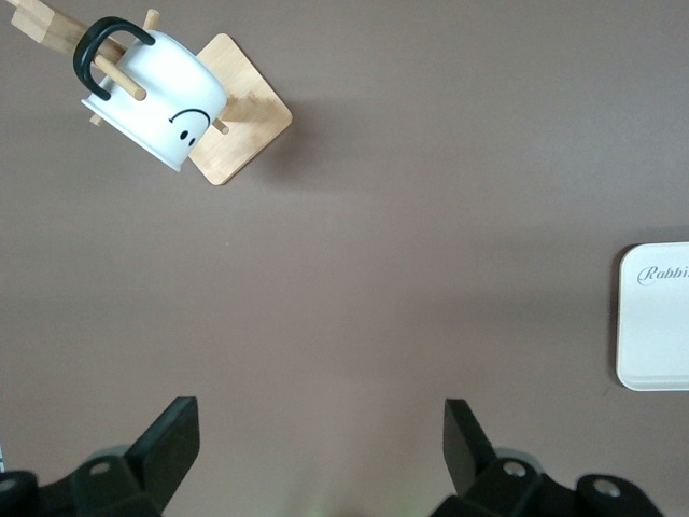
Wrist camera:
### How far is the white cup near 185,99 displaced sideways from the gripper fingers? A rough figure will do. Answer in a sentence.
Laterally, the white cup near 185,99 lies away from the gripper tips by 13 cm to the left.

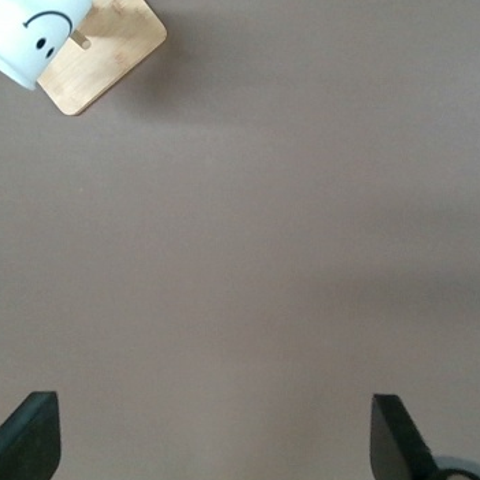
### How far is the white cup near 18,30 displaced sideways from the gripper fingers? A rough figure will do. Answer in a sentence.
Laterally, the white cup near 18,30 lies away from the gripper tips by 15 cm to the left.

